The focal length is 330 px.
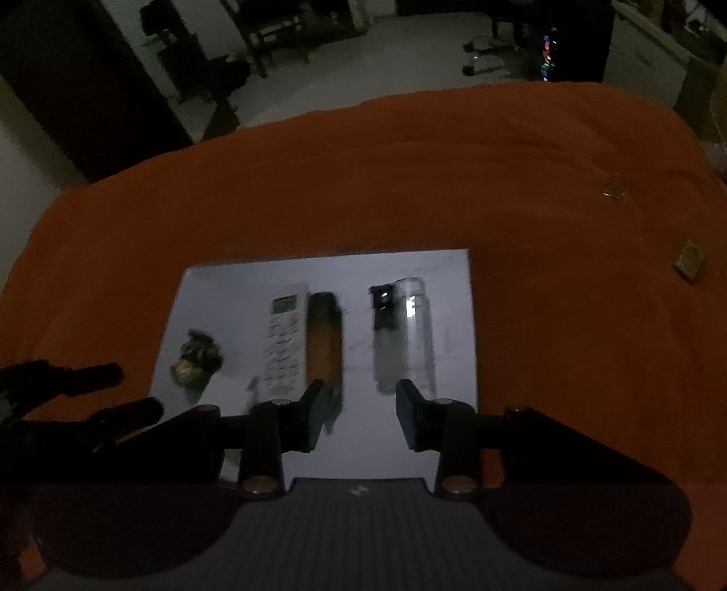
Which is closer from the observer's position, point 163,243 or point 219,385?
point 219,385

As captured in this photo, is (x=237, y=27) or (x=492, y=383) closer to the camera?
(x=492, y=383)

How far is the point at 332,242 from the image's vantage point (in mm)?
418

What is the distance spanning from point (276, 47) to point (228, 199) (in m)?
2.356

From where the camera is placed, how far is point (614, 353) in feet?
0.890

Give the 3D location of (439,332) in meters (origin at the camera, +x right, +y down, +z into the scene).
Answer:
(0.071, 0.024, 0.298)

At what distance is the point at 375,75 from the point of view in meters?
1.513

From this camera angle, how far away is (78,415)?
0.403 meters

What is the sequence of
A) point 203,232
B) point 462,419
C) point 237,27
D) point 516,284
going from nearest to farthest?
point 462,419, point 516,284, point 203,232, point 237,27

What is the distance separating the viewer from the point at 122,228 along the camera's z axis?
0.593 m

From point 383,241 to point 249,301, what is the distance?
6.69 inches

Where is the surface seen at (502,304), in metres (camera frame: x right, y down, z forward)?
(0.147, -0.001, 0.327)

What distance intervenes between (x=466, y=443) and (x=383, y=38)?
98.30 inches

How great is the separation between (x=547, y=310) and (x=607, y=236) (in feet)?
0.459

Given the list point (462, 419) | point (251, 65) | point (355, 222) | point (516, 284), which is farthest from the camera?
point (251, 65)

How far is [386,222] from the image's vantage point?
0.412 metres

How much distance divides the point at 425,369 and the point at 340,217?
239 mm

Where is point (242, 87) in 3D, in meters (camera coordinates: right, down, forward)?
(-0.802, -1.499, 1.909)

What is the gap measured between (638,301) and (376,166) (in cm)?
38.9

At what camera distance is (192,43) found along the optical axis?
5.166ft

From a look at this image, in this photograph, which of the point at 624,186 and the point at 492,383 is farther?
the point at 624,186

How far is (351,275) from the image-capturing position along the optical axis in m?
0.350

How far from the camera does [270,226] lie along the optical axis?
461 mm
